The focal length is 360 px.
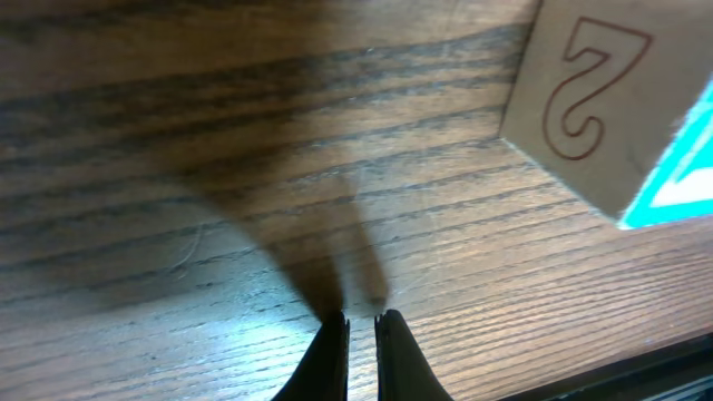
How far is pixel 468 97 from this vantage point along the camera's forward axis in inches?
2.66

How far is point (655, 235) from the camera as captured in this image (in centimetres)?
12.3

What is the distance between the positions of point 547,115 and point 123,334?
9.5 centimetres

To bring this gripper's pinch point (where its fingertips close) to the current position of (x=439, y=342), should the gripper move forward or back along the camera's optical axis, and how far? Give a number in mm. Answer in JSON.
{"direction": "forward", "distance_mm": 27}

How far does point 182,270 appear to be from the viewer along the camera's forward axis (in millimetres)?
72

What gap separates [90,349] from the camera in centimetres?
7.7

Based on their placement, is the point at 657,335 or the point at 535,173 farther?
the point at 657,335

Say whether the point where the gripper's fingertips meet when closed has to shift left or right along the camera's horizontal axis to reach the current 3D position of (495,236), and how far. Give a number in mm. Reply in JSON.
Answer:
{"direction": "right", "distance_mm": 37}

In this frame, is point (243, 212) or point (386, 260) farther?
point (386, 260)

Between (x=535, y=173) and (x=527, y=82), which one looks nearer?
(x=527, y=82)

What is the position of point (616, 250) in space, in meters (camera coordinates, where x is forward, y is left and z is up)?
(0.122, -0.088, -0.017)

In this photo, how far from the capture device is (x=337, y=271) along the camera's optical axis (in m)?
0.085

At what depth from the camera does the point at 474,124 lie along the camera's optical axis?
0.072 meters

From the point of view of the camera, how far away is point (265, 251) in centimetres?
7.5

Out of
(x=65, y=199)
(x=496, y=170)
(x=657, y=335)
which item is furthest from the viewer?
(x=657, y=335)

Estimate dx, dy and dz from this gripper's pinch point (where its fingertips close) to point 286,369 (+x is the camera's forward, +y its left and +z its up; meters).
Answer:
(0.009, 0.020, -0.015)

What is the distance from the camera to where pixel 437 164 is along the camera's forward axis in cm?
7.5

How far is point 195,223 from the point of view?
66mm

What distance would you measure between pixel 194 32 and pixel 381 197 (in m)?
0.044

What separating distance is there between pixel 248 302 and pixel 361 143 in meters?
0.045

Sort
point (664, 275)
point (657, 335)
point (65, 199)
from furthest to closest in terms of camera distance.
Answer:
1. point (657, 335)
2. point (664, 275)
3. point (65, 199)

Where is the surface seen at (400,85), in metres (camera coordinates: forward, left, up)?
(0.062, -0.007, 0.020)

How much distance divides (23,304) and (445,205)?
0.085 m

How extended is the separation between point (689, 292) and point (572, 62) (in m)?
0.178

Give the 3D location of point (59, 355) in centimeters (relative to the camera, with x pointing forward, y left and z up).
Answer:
(7.5, 6.3, -3.2)

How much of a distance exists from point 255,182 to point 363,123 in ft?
0.072

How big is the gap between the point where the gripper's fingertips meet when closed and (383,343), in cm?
1.9
